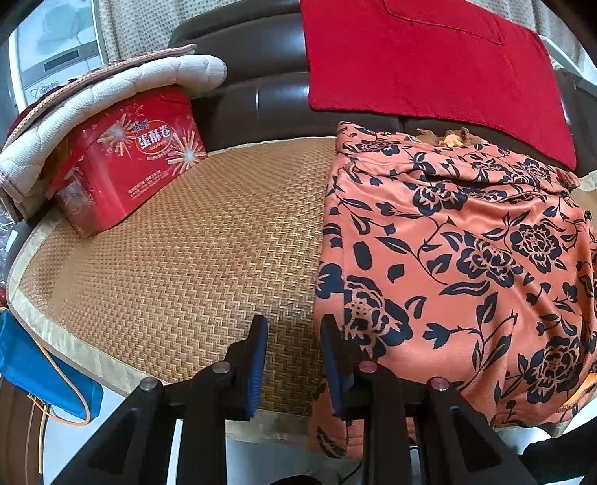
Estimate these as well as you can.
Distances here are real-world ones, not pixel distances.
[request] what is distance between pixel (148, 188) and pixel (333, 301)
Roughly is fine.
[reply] ~37 cm
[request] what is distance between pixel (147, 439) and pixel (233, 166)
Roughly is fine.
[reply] ~40 cm
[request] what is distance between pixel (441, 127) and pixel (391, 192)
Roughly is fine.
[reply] ~37 cm
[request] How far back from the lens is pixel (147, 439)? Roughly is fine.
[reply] ~4 cm
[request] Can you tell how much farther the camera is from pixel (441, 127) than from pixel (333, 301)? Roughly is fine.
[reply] ~29 cm
